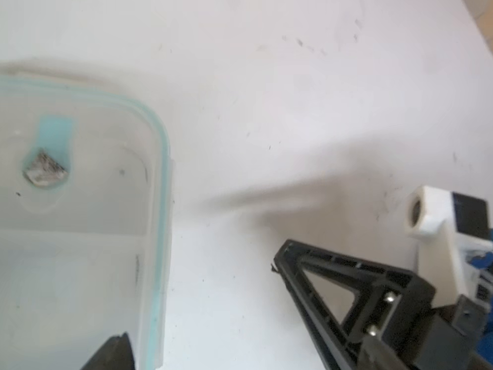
(1) how far is the lid near <23, 252> in front of gripper along the direction its pointing
(Unit: inches) Format: JSON
Solution: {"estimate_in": 4.9}
(2) Relative to my fingertips, how far to the side is the lid near <23, 252>? (Unit: inches) Format: JSON Use signs: + is left.
Solution: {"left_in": 6.3}
